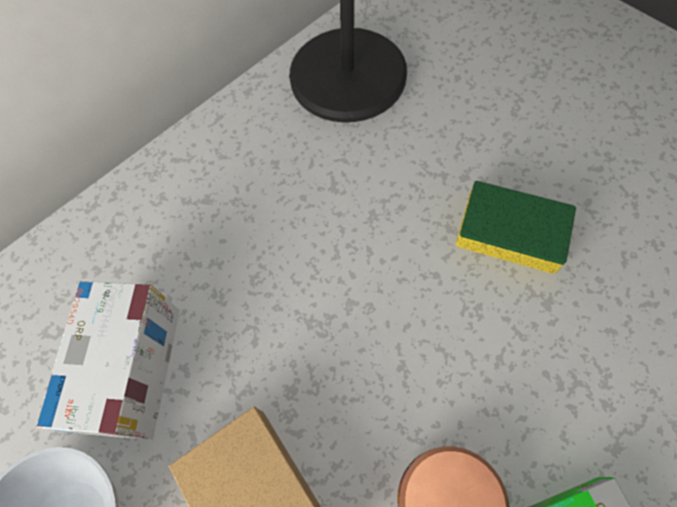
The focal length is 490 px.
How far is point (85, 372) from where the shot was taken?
0.396m

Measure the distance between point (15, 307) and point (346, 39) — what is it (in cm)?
45.0

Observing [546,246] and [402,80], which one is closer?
[546,246]

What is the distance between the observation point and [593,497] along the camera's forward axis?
38.6cm

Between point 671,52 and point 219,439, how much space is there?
667mm

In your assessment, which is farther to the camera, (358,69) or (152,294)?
(358,69)

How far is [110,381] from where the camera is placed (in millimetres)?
392

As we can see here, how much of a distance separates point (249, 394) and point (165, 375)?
0.083 m

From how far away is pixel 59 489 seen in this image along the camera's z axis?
42.6 centimetres

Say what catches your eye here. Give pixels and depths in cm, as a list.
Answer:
- box [111, 362]: 39.9 cm
- sponge [517, 227]: 48.3 cm

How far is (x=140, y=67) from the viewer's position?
585 mm

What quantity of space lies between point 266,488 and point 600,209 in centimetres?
42.4

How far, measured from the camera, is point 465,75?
601 millimetres

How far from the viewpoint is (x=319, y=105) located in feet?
1.866

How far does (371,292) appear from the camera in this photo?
0.494 metres

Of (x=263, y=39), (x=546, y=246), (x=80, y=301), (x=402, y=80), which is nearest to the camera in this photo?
(x=80, y=301)

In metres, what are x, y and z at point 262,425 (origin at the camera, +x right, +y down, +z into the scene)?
(-0.062, 0.140, 0.401)

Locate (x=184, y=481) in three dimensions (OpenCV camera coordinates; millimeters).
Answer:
(-122, 179, 387)
